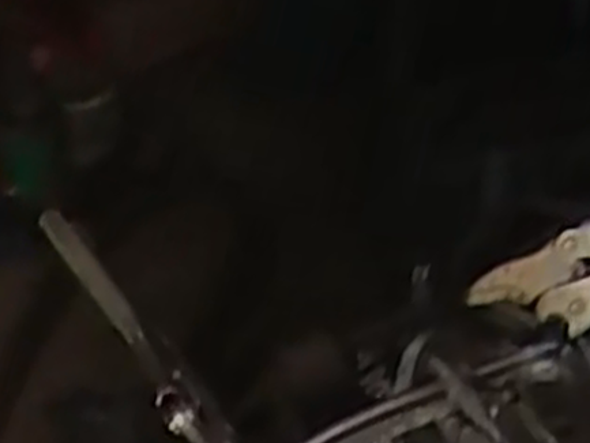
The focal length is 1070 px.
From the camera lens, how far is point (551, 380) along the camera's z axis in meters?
0.430

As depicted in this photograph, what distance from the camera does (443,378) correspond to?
41.3 centimetres

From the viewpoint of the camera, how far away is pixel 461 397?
41.1 cm

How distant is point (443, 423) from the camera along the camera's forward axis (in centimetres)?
42.4

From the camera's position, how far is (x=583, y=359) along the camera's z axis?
1.392 feet

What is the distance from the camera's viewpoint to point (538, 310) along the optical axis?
47.0 cm

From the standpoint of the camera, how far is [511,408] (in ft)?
1.222

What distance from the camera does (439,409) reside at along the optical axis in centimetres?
41.8

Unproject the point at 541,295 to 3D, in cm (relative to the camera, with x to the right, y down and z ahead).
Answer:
(10.6, 3.2, 47.0)

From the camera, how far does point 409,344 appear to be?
1.763 ft
